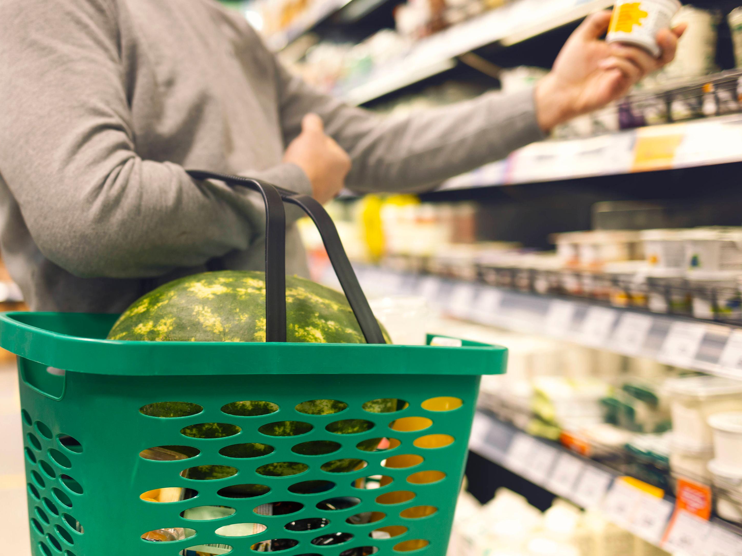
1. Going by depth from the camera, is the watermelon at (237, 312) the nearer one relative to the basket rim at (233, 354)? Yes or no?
no
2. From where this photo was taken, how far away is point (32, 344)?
About 53.8 cm.
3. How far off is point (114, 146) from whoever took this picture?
It's about 69.5 cm away.
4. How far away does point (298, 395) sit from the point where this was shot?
I'd say 54.9 cm.
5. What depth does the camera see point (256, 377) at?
The camera is 53.8 cm from point (256, 377).
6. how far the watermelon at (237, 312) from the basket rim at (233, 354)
Somewhere around 10.3 cm.
